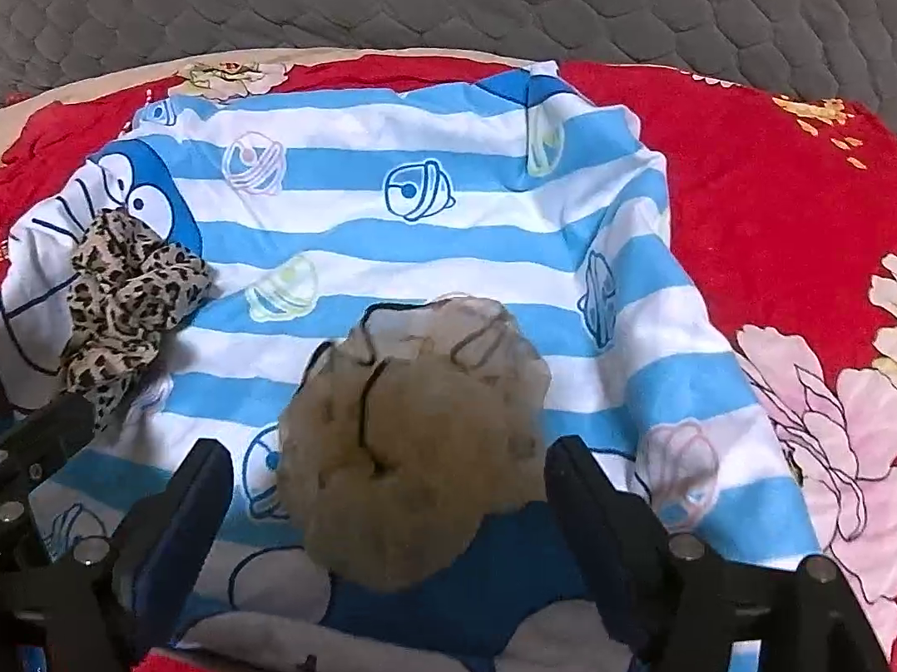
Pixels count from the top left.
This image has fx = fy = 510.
[request] If you index the photo as a matrix with rows counted from the top, does the sheer beige scrunchie @ column 414, row 444 sit in a later row than the leopard scrunchie @ column 131, row 303?
[1] no [2] yes
[reply] [2]
[request] If your gaze crosses the photo side to side and lands on the sheer beige scrunchie @ column 414, row 444 later than the leopard scrunchie @ column 131, row 303, which edge is it heading toward, right or left?
[1] left [2] right
[reply] [2]
